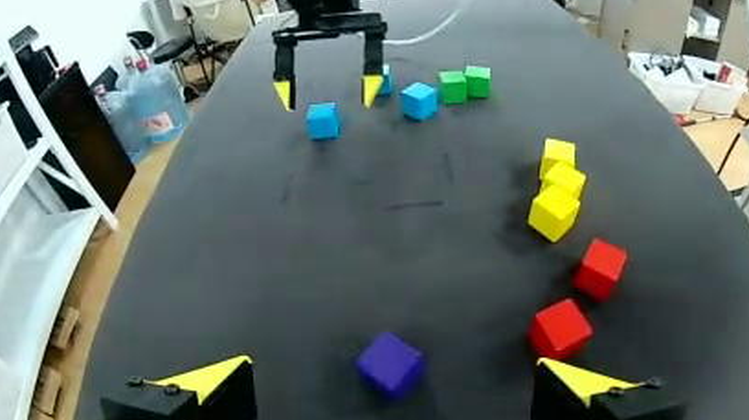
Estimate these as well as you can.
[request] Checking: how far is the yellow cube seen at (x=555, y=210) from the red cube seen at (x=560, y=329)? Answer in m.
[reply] 0.105 m
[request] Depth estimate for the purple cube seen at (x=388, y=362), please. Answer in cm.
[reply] 22.8 cm
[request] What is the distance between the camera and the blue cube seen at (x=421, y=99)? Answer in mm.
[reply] 418 mm
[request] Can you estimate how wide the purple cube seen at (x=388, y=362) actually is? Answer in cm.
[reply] 3.6 cm
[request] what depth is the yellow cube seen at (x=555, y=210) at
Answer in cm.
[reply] 29.2 cm
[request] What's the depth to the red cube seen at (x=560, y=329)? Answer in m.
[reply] 0.227 m
